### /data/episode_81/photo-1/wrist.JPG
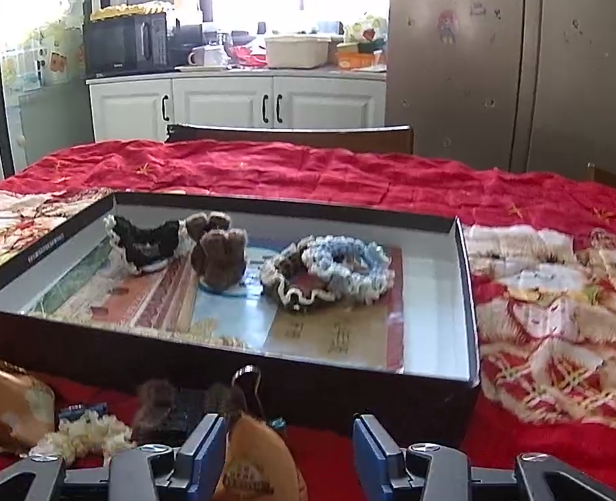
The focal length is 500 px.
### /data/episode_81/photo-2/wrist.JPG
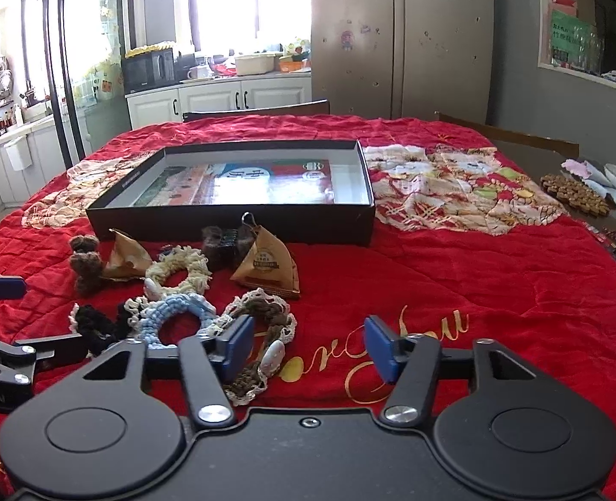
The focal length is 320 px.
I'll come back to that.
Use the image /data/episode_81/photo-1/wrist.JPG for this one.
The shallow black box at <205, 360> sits 230 millimetres from the camera.
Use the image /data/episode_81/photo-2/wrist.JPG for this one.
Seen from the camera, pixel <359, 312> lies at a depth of 229 millimetres.
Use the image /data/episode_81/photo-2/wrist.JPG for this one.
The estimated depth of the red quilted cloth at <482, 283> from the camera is 245 millimetres.
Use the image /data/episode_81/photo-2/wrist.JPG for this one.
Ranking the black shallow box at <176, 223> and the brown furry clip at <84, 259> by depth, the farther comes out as the black shallow box.
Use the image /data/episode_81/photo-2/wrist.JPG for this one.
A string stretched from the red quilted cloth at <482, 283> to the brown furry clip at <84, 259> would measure 352 millimetres.
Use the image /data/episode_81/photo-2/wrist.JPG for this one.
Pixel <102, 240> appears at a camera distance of 320 millimetres.
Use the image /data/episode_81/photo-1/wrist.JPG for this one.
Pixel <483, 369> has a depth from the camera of 279 millimetres.
